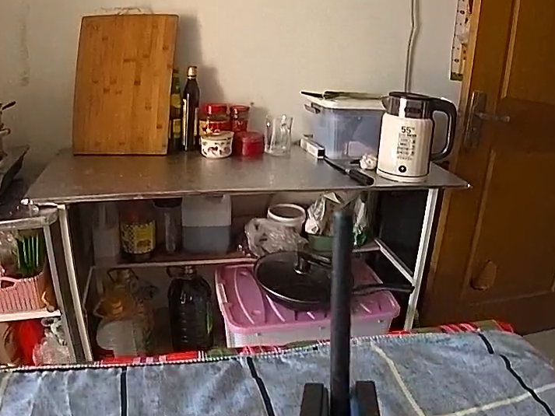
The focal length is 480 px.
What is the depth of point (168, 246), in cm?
149.3
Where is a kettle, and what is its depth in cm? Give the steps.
Pixel: (405, 153)
Endpoints: (412, 181), (422, 94)
Size in the image = √((422 − 412)² + (181 − 94)²) = 88 px
Actual size ≈ 24.3 cm
Depth = focal length × actual size ÷ size in the image = 480 × 24.3 ÷ 88 = 132.5 cm
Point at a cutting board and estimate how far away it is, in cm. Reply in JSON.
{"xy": [124, 69], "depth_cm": 125.6}
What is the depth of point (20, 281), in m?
1.02
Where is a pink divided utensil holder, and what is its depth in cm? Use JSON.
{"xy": [7, 294], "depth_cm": 101.6}
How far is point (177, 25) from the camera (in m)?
1.30
